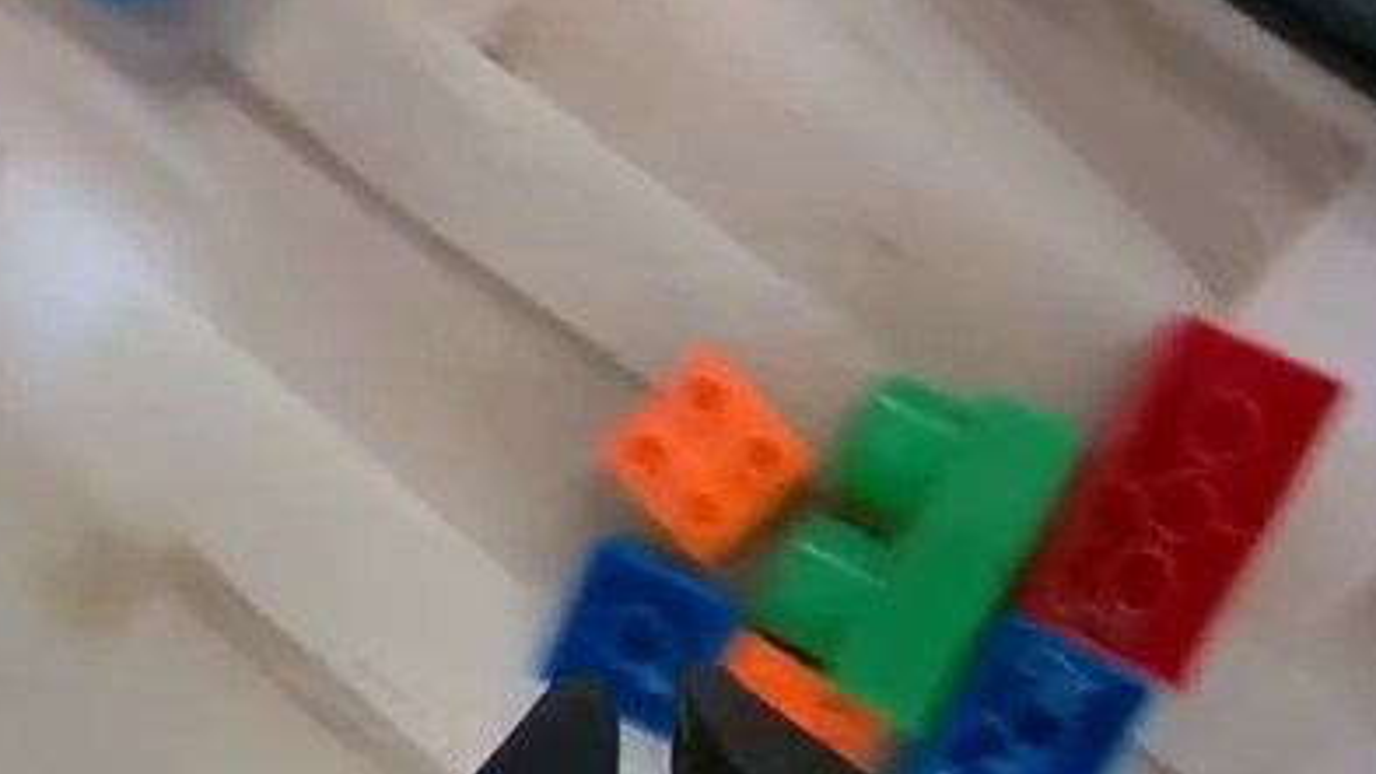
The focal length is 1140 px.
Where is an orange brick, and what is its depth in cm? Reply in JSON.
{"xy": [705, 453], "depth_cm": 22.8}
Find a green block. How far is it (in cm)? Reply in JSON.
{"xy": [884, 607], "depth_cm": 21.1}
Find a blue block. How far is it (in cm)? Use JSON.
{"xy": [1006, 768], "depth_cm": 21.5}
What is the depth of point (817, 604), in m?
0.218
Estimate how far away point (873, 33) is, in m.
0.240
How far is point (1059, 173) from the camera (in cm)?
23.4
